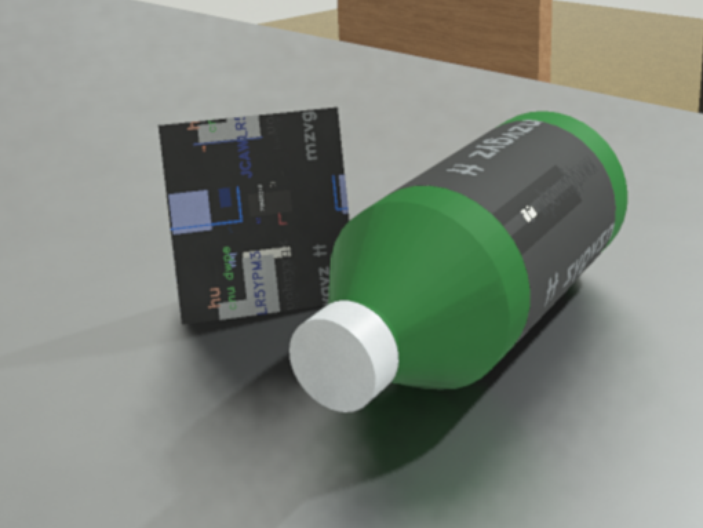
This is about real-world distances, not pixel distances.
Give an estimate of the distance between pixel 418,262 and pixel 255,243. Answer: 10.9 centimeters.
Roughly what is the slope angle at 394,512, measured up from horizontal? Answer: 0°.
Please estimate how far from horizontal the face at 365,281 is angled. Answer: 33°.
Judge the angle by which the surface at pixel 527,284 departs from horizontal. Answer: 81°.
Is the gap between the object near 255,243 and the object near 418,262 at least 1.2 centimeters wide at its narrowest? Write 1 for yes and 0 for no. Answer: 1
